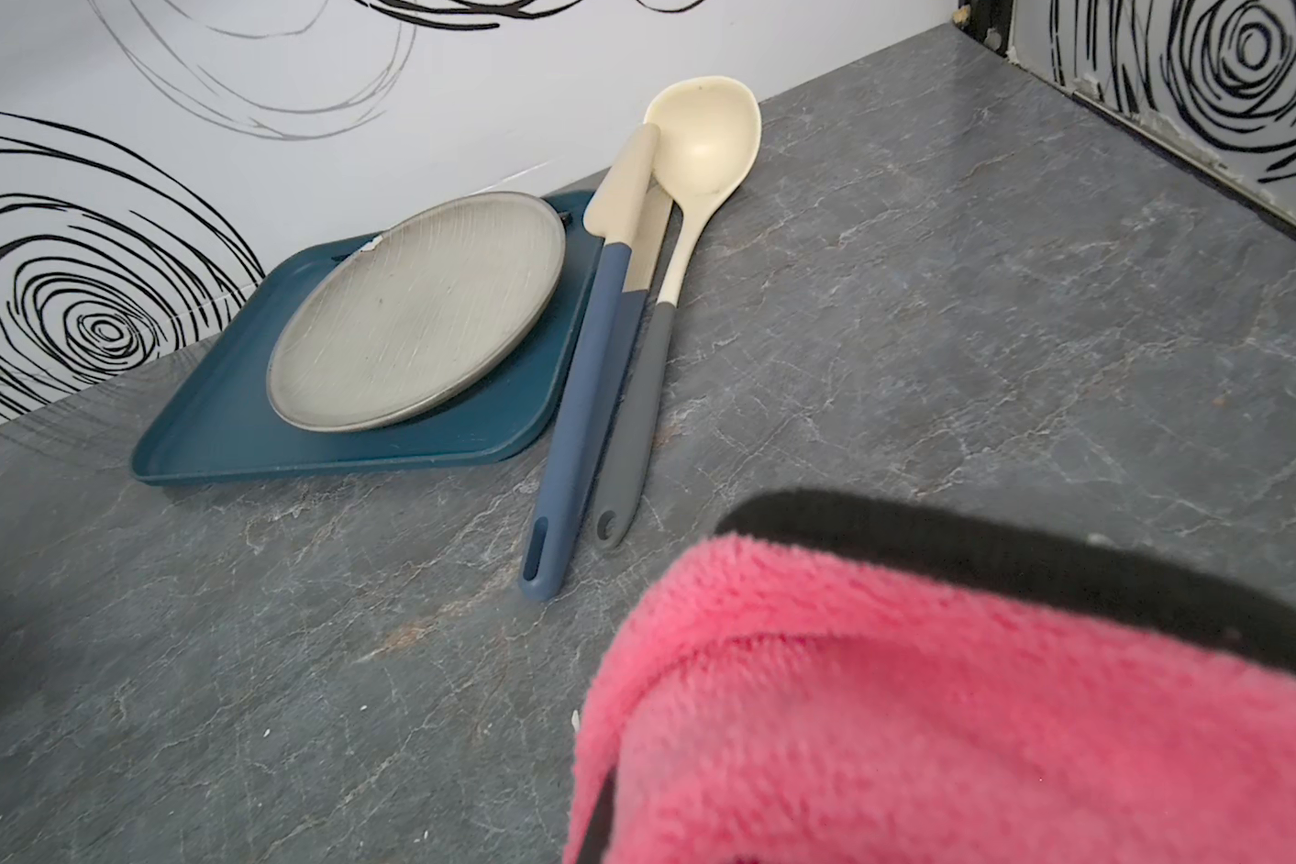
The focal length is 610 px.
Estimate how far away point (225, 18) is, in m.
0.410
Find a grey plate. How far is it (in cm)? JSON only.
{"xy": [434, 301], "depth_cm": 40.5}
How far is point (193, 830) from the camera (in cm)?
24.6
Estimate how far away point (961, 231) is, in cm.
32.0
